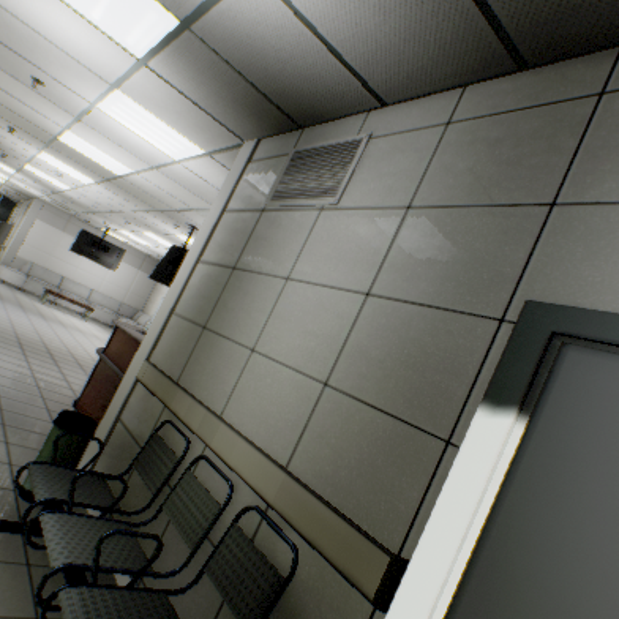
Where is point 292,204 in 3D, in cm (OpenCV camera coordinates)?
(-9, -69, 353)

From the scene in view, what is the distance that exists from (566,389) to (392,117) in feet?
6.97

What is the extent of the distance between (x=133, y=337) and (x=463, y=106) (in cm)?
451

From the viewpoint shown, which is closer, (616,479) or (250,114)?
(616,479)

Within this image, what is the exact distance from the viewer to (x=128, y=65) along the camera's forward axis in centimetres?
453

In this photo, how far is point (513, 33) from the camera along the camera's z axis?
2155 millimetres

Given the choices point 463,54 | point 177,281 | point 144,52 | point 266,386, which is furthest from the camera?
point 177,281

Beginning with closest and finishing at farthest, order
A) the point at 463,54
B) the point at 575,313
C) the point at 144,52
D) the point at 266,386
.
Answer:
the point at 575,313 < the point at 463,54 < the point at 266,386 < the point at 144,52

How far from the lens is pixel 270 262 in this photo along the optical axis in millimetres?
3453

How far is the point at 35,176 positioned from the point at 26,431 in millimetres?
11064

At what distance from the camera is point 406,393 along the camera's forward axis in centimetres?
200

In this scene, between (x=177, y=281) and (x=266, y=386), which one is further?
(x=177, y=281)

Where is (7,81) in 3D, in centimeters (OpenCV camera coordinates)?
(-356, -269, 684)

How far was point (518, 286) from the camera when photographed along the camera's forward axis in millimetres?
1807

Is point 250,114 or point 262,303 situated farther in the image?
point 250,114

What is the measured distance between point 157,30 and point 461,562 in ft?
12.4

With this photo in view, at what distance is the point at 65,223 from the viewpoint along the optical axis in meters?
20.7

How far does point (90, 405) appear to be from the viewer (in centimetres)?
626

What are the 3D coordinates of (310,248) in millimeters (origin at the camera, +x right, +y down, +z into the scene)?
(23, -356, 3130)

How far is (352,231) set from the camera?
2849 mm

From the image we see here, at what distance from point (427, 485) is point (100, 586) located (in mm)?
1440

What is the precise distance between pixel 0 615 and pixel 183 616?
0.82 m

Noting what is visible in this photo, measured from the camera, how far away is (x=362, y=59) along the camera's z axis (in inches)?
112
